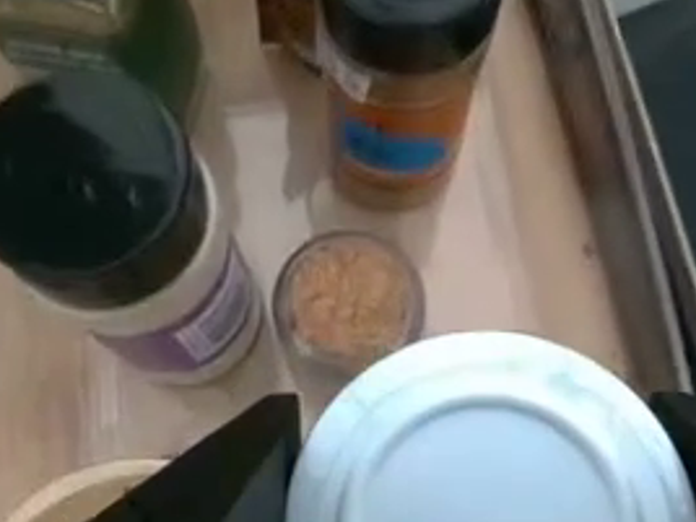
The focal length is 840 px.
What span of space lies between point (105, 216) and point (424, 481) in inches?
3.82

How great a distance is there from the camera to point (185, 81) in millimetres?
274

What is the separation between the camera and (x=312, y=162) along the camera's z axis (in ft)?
0.95

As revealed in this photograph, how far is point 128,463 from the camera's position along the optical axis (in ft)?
0.49

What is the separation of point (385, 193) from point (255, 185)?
0.155ft

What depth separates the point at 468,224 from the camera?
28.3 cm

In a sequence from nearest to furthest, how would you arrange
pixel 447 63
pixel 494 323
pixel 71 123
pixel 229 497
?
pixel 229 497 < pixel 71 123 < pixel 447 63 < pixel 494 323

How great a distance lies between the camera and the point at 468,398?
0.09 meters

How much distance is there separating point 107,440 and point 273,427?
0.18 metres

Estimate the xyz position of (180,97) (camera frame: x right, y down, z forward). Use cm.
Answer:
(-5.3, -5.2, 27.0)

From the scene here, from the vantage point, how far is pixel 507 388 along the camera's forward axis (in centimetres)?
8.8

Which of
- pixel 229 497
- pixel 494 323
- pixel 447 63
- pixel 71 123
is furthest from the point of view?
pixel 494 323

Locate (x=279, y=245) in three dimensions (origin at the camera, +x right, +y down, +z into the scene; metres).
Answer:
(-0.022, -0.005, 0.280)

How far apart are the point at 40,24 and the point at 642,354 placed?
20.0 cm

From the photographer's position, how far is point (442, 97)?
0.707 ft

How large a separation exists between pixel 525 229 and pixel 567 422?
0.660 feet

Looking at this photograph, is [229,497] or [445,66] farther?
[445,66]

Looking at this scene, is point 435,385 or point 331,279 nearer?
point 435,385

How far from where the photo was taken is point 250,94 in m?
0.30

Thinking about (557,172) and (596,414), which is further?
(557,172)

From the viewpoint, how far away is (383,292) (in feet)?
0.69

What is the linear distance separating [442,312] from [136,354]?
0.337 ft

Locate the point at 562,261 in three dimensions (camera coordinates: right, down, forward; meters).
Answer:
(0.072, 0.000, 0.278)
